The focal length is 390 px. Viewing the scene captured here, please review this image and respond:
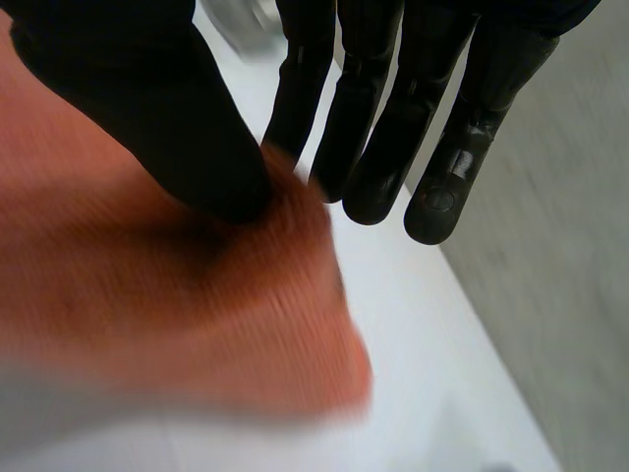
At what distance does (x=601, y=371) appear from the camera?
0.519 meters

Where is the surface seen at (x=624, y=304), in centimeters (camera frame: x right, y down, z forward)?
(41.3, 9.4, 50.5)

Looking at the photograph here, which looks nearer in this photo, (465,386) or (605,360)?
(465,386)

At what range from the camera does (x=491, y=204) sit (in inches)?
23.61

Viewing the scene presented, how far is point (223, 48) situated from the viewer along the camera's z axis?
0.407 meters

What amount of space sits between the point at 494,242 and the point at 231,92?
0.451 meters

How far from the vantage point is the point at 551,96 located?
1.812 feet

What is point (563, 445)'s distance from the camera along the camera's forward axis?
1.787 feet

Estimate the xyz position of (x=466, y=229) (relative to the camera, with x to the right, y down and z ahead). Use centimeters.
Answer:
(25.0, -0.5, 62.2)

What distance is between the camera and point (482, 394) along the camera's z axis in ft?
1.499

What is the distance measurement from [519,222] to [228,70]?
1.519 ft

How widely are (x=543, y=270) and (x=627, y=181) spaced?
6.14 inches

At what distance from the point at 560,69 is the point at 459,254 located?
0.992ft

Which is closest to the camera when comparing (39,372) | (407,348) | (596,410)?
(39,372)

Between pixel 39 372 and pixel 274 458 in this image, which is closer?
pixel 39 372

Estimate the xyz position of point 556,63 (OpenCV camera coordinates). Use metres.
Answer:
(0.352, -0.243, 0.549)

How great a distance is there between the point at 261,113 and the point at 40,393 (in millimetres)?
316

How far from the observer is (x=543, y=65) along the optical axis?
21.96 inches

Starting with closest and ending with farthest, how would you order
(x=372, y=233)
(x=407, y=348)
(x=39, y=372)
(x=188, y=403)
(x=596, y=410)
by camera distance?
(x=39, y=372), (x=188, y=403), (x=407, y=348), (x=372, y=233), (x=596, y=410)

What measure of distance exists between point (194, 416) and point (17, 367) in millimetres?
78

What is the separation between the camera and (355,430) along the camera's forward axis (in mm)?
263

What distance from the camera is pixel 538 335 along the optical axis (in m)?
0.563

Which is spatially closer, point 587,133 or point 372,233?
point 372,233
